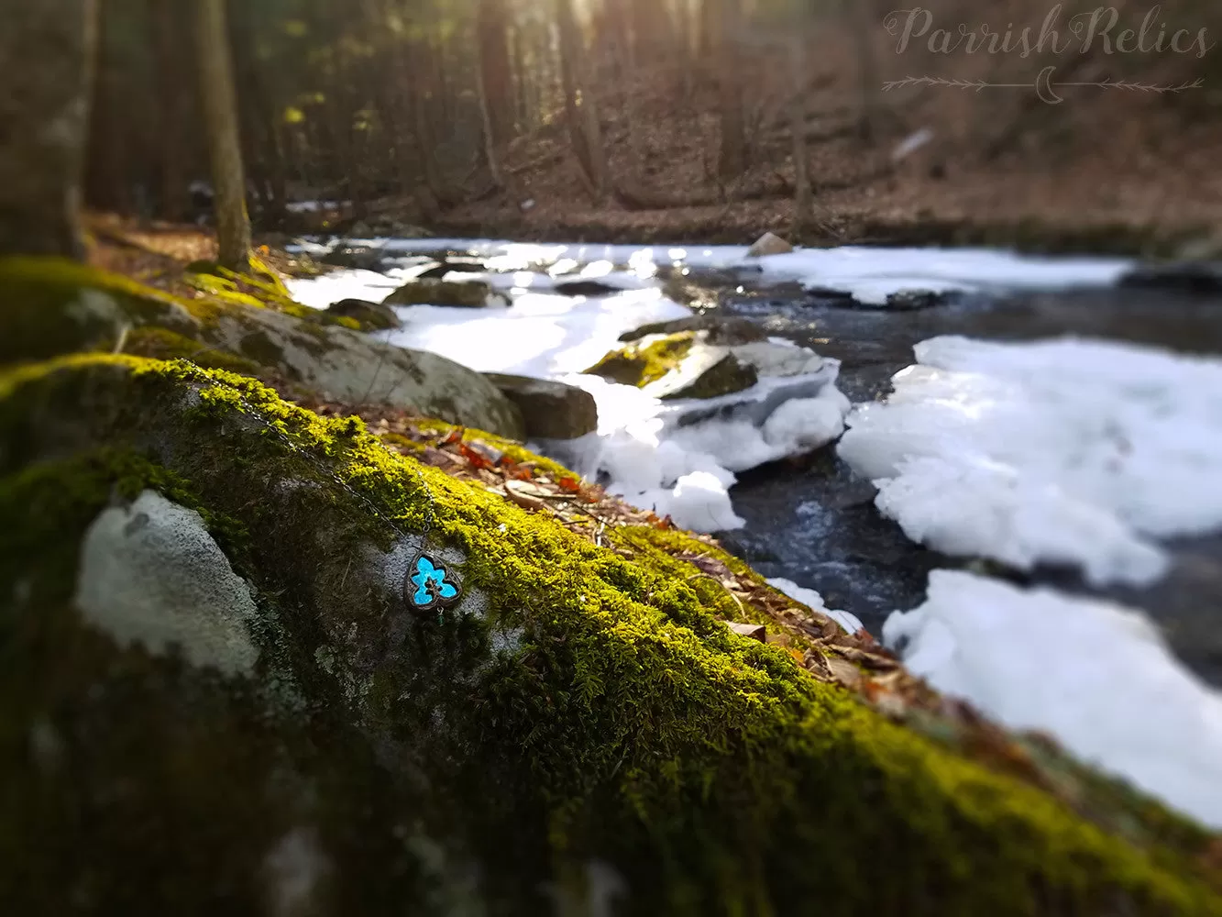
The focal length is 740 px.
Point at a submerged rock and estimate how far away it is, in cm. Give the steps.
Pixel: (445, 293)
Edge pixels: (382, 300), (503, 297)
Span in pixels = sqrt((503 - 382)^2 + (300 - 297)^2) = 121 px
Physical span ≈ 65.0 cm
Depth = focal length * physical span / span in pixels = 740 * 65.0 / 121 = 397.5 cm
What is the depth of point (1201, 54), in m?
1.53
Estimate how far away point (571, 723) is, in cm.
216.7
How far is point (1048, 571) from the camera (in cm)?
162.3
